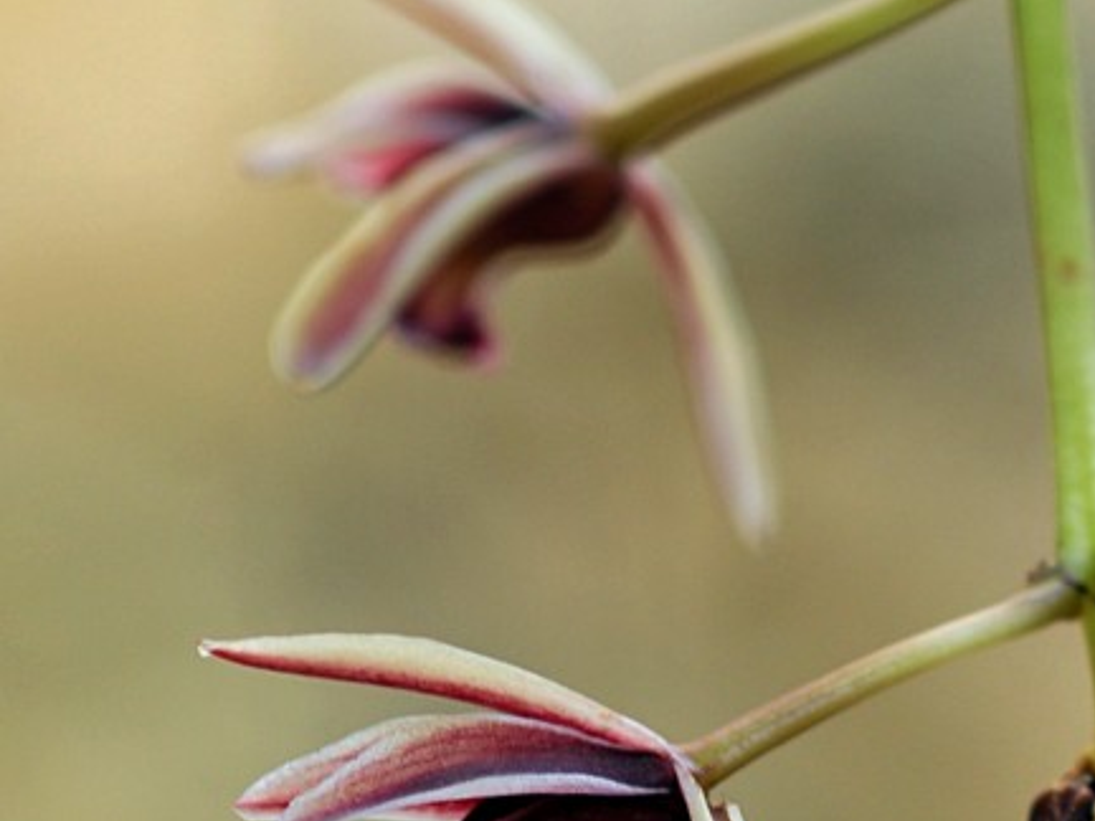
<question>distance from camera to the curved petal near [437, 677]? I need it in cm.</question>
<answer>The curved petal near [437, 677] lies at roughly 14.3 cm from the camera.</answer>
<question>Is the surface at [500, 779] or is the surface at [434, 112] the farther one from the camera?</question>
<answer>Of the surface at [500, 779] and the surface at [434, 112], the camera is farther from the surface at [434, 112].</answer>
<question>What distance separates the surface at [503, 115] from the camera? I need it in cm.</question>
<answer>The depth of the surface at [503, 115] is 20.2 cm.</answer>
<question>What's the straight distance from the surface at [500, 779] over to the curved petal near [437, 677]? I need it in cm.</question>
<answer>distance from the surface at [500, 779] to the curved petal near [437, 677] is roughly 0.5 cm</answer>
